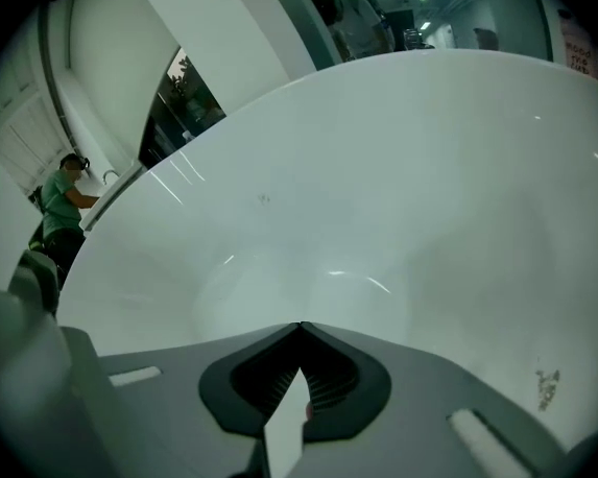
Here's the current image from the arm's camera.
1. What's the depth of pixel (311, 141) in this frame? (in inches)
~9.8 inches
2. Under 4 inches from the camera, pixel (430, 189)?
no
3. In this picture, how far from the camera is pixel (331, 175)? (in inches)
~11.0 inches
